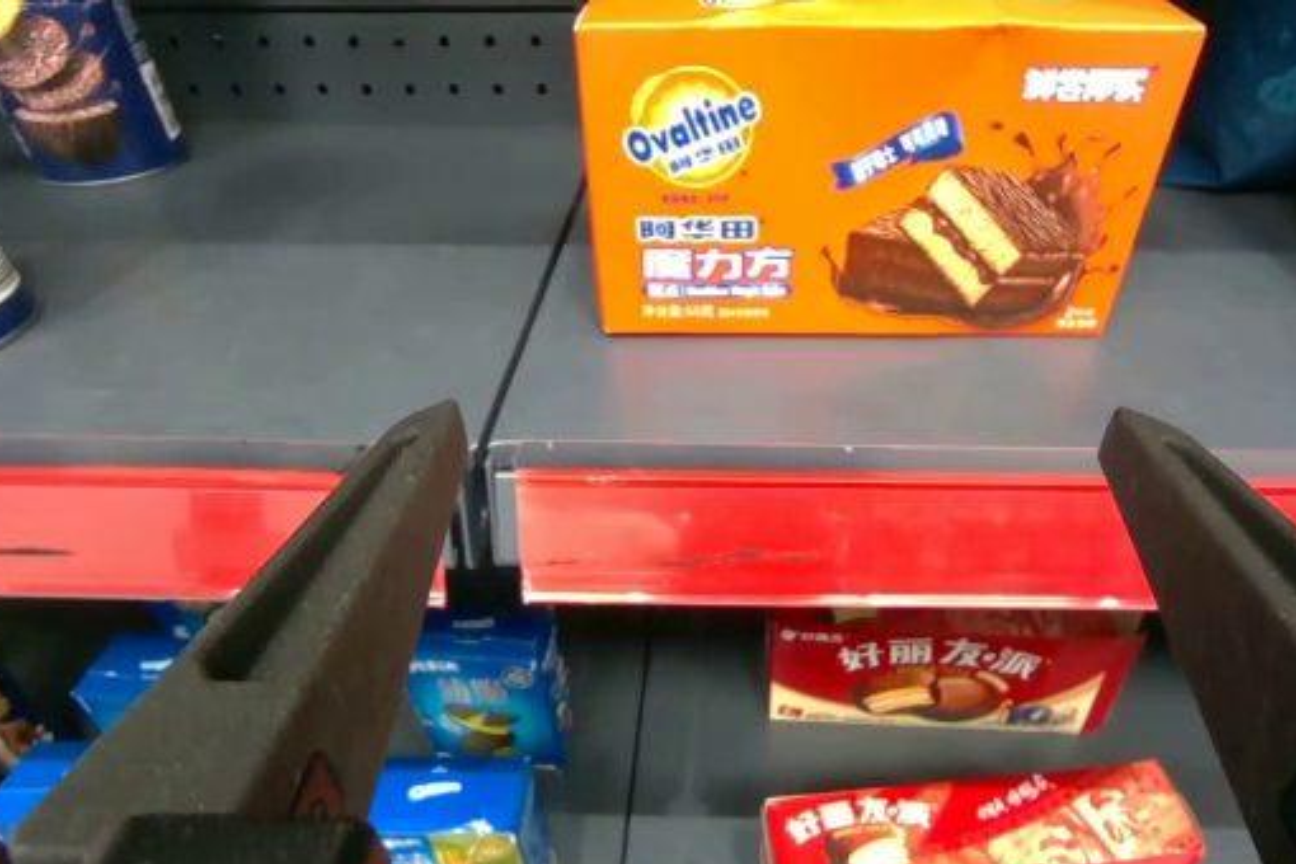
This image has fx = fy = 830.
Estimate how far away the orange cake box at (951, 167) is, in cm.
24.9
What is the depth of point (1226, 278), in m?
0.311
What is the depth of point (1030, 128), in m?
0.240
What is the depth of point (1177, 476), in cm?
10.5
